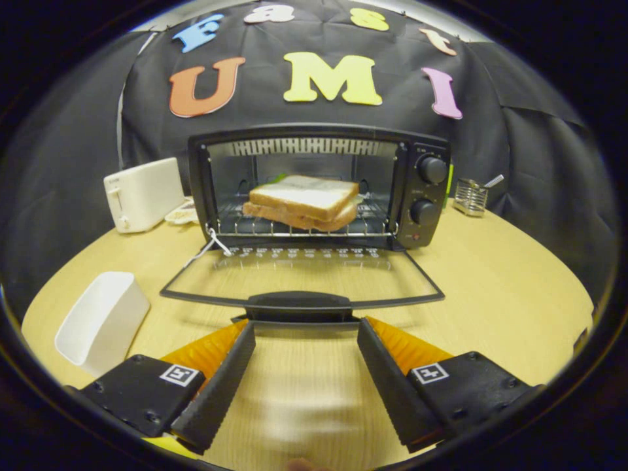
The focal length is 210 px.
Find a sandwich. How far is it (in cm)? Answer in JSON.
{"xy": [305, 201], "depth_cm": 25.3}
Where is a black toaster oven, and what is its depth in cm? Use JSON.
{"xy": [398, 162], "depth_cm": 22.6}
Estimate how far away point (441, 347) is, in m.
0.13
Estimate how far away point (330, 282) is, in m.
0.24
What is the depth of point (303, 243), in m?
0.30
